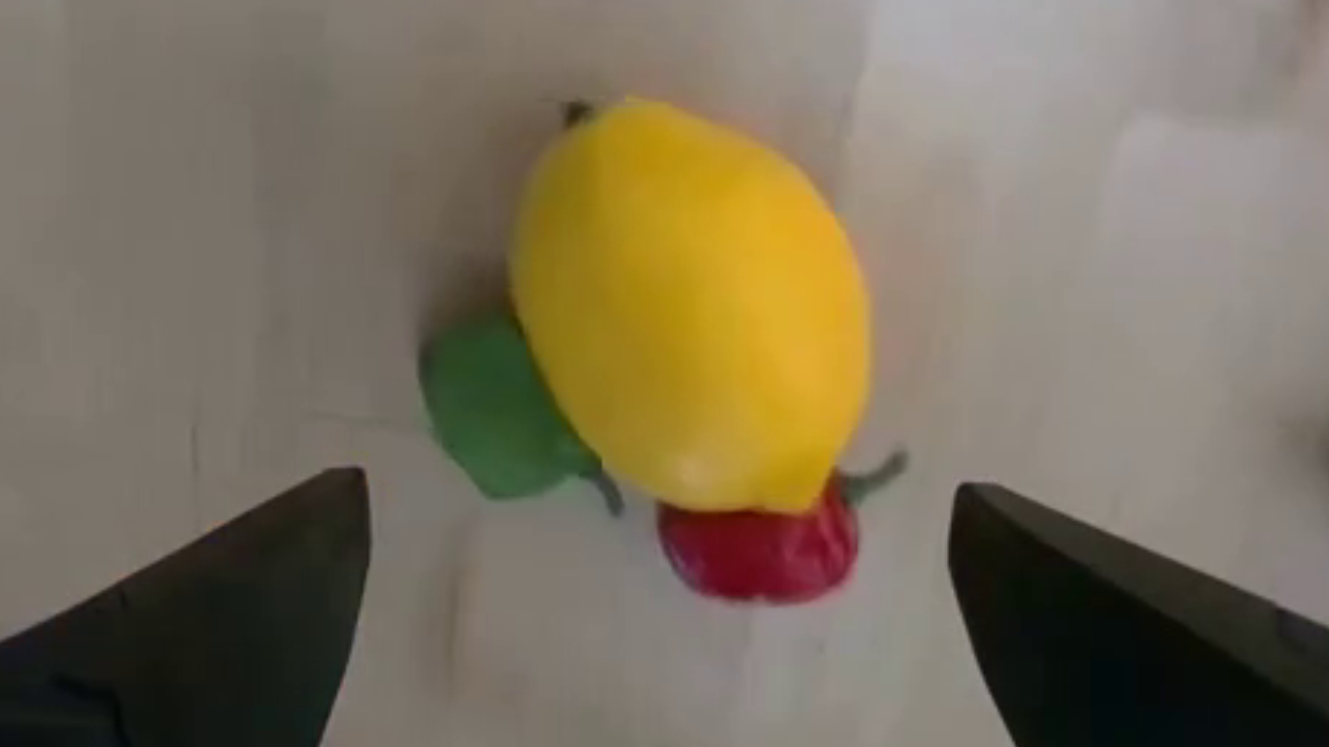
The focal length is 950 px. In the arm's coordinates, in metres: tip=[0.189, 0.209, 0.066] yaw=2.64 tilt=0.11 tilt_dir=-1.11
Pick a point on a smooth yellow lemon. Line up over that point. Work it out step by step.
Smooth yellow lemon: at (693, 303)
Where the gripper would land: (674, 425)
Offset right in the image ~ 0.002 m
Offset up in the image ~ 0.018 m
Image right, in the arm's axes = (cos(yaw), sin(yaw)) = (cos(2.64), sin(2.64)) = (-0.877, 0.481)
Image up, in the arm's axes = (-sin(yaw), cos(yaw)) = (-0.481, -0.877)
Move = offset right * image right + offset up * image up = 0.002 * (-0.877, 0.481) + 0.018 * (-0.481, -0.877) = (-0.010, -0.015) m
Goal = tip + move = (0.189, 0.209) + (-0.010, -0.015) = (0.179, 0.194) m
Distance to move = sqrt((-0.010)**2 + (-0.015)**2) = 0.018 m
Lined up before the move (within 0.02 m)? 0.018 < 0.02, so yes
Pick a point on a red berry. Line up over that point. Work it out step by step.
Red berry: at (754, 544)
Where the gripper would land: (674, 425)
Offset right in the image ~ 0.015 m
Offset up in the image ~ -0.032 m
Image right, in the arm's axes = (cos(yaw), sin(yaw)) = (cos(2.64), sin(2.64)) = (-0.877, 0.481)
Image up, in the arm's axes = (-sin(yaw), cos(yaw)) = (-0.481, -0.877)
Move = offset right * image right + offset up * image up = 0.015 * (-0.877, 0.481) + (-0.032) * (-0.481, -0.877) = (0.002, 0.035) m
Goal = tip + move = (0.189, 0.209) + (0.002, 0.035) = (0.191, 0.244) m
Distance to move = sqrt(0.002**2 + 0.035**2) = 0.035 m
Lined up before the move (within 0.02 m)? 0.035 >= 0.02, so no
